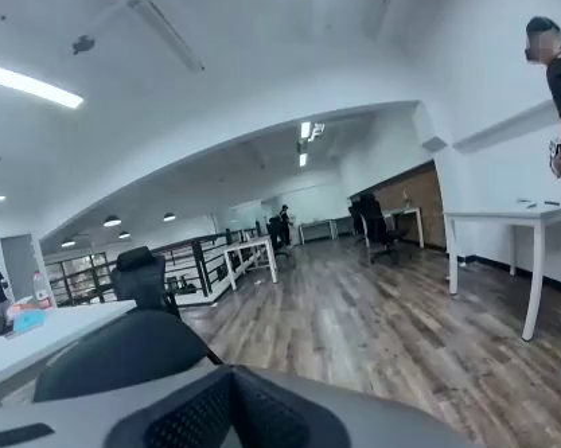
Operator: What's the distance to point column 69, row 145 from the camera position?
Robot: 278.5 cm.
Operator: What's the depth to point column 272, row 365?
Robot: 119.5 cm.
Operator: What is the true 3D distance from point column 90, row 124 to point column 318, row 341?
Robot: 492.6 cm.
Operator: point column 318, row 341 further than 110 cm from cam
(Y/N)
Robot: Y.
